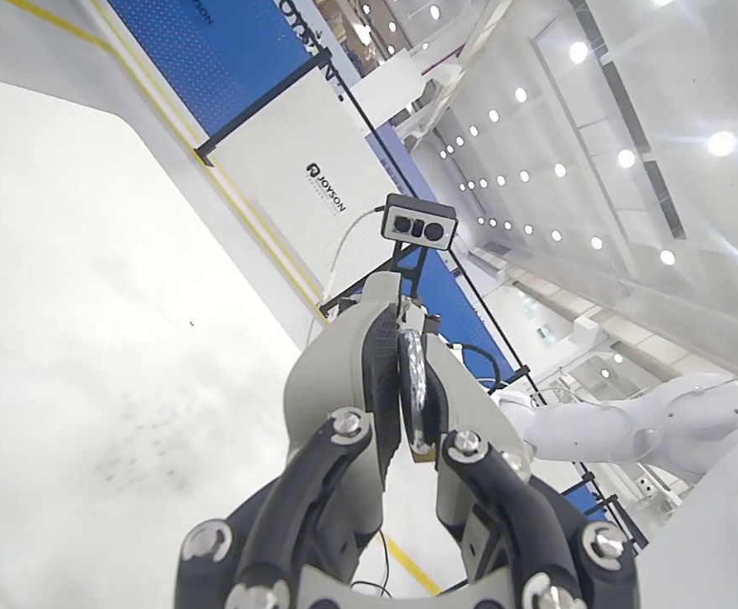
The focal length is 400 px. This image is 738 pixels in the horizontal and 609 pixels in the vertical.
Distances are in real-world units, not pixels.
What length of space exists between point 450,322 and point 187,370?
297.0 centimetres

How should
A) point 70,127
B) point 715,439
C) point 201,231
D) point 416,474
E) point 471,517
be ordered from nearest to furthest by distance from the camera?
point 471,517, point 715,439, point 70,127, point 201,231, point 416,474

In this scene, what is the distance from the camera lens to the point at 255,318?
656mm

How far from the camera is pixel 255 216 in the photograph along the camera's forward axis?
3.227 m

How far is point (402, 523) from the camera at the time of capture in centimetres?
223.5

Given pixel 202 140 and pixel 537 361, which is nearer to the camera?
pixel 202 140

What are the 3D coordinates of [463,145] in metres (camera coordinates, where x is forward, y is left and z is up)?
(6.766, -1.584, 2.647)

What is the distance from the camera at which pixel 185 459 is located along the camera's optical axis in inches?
13.70

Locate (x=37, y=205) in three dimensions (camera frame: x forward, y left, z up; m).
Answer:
(0.382, 0.296, 0.088)

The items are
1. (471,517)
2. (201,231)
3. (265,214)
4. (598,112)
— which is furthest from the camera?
(598,112)

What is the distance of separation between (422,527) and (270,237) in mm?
2380

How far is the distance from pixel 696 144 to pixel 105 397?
5.037m

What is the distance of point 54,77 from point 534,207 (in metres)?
6.201

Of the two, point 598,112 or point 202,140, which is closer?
point 202,140

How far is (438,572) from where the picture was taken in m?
2.216

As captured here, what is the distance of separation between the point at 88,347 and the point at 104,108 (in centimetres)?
247.6

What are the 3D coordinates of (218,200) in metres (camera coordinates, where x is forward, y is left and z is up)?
(2.886, 1.017, 0.697)

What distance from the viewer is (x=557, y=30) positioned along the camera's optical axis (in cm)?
432.7

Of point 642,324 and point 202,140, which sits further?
point 642,324

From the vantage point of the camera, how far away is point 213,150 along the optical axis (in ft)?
10.113

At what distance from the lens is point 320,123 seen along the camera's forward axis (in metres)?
2.973

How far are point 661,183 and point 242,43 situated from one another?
14.465ft

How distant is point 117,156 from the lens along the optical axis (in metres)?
0.563
